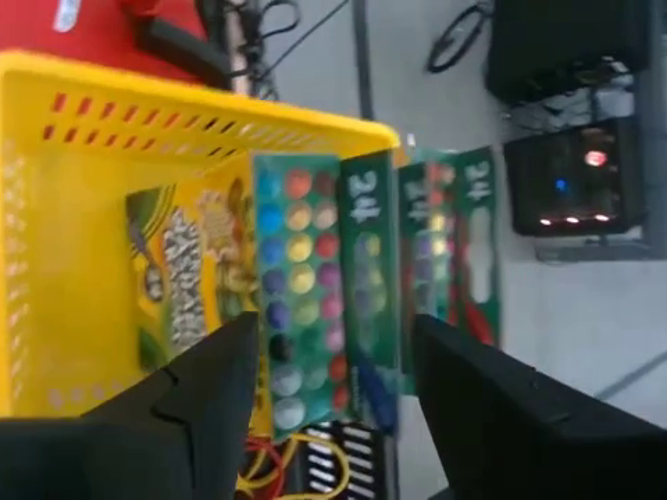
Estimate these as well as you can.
Prompt: dist the yellow plastic basket at x=42, y=209 to the point at x=249, y=331? [millimeters] Answer in a sentence.
Response: The estimated distance from the point at x=249, y=331 to the yellow plastic basket at x=42, y=209 is 117 millimetres.

Prompt: Which of the two, the yellow plastic basket at x=42, y=209 or the point at x=249, y=331, is further from the camera? Answer in a sentence.
Response: Given the yellow plastic basket at x=42, y=209 and the point at x=249, y=331, the farther one from the lens is the yellow plastic basket at x=42, y=209.

Prompt: At what distance from the camera does the point at x=519, y=295 appear? [millimeters] Answer in a sentence.
Response: Along the camera's viewing axis, the point at x=519, y=295 is 2208 millimetres out.

Prompt: Answer this for the image: the point at x=78, y=265 closer to the camera than the point at x=163, y=65? Return a boolean.
Response: true

Prompt: How far off is the point at x=61, y=177 from whoever took this picture? [millimeters] Answer in a sentence.
Response: The point at x=61, y=177 is at a depth of 162 millimetres.

Prompt: Is distance camera to the point at x=514, y=220 smaller than 1000 millimetres? Return a boolean.
Response: false

Prompt: Tell me how far into the scene the point at x=664, y=260 sits, measured from the camera. [millimeters] Answer in a sentence.
Response: The camera sees the point at x=664, y=260 at a depth of 1992 millimetres.

